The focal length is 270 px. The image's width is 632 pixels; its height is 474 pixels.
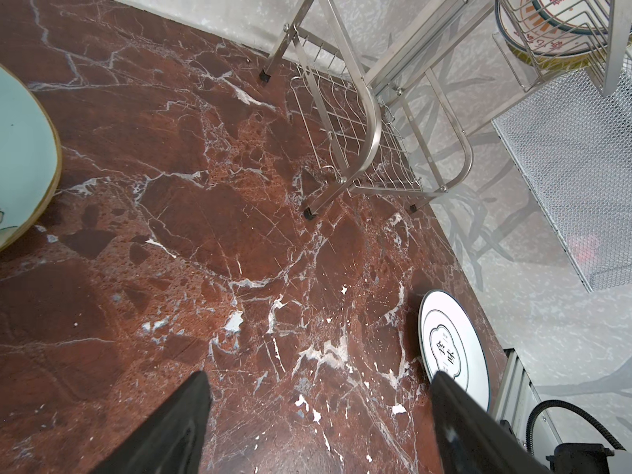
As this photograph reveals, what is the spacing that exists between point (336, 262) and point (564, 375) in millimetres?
627

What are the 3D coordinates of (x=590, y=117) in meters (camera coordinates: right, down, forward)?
(0.510, -0.208, 0.477)

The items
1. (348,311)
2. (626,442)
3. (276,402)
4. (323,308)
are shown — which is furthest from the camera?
(626,442)

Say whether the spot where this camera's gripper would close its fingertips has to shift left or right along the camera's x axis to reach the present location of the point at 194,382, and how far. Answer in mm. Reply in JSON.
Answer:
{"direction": "left", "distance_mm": 41}

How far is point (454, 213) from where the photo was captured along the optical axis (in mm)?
680

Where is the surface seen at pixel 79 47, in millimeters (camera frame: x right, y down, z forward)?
(-231, -174, 267)

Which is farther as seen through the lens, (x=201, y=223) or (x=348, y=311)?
(x=348, y=311)

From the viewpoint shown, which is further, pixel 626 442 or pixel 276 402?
pixel 626 442

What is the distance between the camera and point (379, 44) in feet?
2.047

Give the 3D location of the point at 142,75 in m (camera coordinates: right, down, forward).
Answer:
(-0.189, -0.165, 0.295)

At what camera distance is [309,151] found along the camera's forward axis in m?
0.433

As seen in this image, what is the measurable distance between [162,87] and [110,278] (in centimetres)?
20.9

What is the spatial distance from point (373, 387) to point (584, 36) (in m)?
0.486

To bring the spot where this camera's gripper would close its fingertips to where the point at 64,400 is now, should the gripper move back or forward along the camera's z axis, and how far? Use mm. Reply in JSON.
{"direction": "forward", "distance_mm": 81}

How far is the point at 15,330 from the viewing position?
174 millimetres

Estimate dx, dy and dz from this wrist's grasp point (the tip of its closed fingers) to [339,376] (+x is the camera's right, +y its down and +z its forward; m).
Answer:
(0.026, 0.101, 0.214)

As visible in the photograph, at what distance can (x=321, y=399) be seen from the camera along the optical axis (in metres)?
0.284

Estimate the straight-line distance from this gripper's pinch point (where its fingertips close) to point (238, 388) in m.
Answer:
0.177

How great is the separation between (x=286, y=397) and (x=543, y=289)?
2.066 feet

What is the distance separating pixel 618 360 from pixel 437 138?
0.580m

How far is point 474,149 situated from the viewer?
0.631 meters

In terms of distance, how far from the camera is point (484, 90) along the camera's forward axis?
591 mm

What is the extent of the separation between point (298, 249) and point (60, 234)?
0.713 ft

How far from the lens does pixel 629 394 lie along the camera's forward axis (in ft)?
1.704

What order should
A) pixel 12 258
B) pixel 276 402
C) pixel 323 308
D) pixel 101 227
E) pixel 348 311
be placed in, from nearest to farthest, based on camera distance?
pixel 12 258
pixel 101 227
pixel 276 402
pixel 323 308
pixel 348 311

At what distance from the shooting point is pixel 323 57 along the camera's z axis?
563mm

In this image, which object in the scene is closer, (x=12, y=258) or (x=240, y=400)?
(x=12, y=258)
